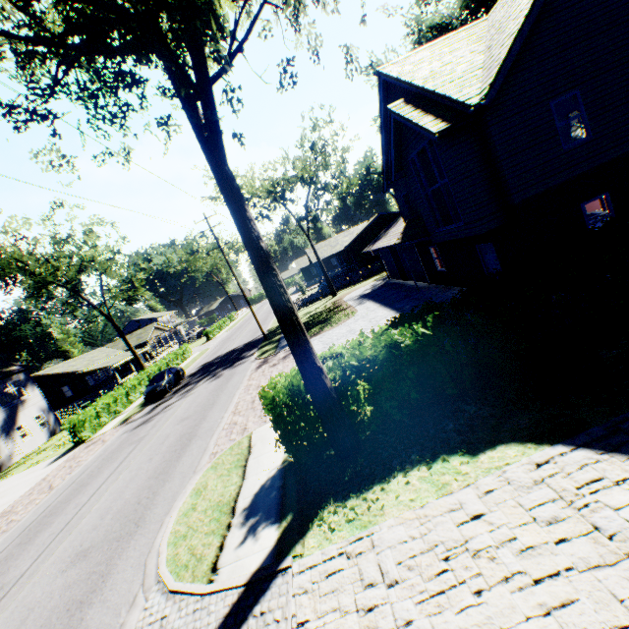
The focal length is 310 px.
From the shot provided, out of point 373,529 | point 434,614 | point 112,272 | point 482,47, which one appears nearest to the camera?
point 434,614

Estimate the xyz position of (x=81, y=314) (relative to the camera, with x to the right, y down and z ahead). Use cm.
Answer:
(-5859, -12, 7894)

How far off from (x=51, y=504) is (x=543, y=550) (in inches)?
693

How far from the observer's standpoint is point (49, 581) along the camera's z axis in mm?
8234

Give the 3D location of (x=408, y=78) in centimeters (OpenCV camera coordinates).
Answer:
(384, -966, 1286)

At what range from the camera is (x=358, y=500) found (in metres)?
6.25

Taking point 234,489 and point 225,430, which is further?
point 225,430

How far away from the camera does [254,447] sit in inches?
395

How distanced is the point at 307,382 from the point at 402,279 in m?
21.4

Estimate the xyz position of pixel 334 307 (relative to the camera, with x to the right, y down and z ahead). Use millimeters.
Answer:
(1870, -684, 29188)

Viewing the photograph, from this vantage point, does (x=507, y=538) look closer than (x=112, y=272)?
Yes

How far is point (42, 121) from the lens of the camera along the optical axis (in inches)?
383

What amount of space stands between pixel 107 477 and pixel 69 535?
3527 mm

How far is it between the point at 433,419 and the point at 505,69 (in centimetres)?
1074

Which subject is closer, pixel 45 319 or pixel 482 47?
pixel 482 47

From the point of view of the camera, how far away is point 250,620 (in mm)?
4883

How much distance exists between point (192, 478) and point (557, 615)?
9.56m

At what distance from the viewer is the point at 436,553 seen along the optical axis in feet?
15.2

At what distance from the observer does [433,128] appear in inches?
411

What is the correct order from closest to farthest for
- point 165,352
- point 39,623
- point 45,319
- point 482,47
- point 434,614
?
point 434,614 → point 39,623 → point 482,47 → point 165,352 → point 45,319

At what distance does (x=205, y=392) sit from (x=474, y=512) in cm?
1783

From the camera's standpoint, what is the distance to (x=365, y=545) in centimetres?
527

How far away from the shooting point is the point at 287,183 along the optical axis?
3419cm
